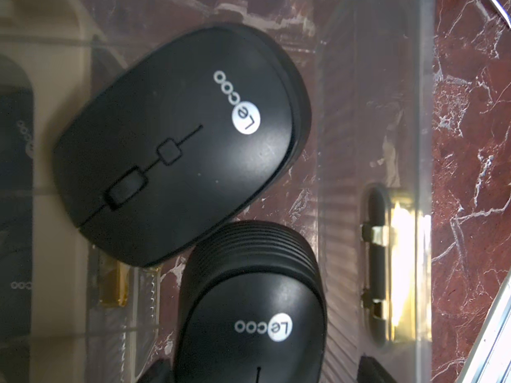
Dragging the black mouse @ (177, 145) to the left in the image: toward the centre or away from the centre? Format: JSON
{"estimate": "away from the centre"}
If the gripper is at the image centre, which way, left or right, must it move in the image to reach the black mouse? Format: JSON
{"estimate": "left"}
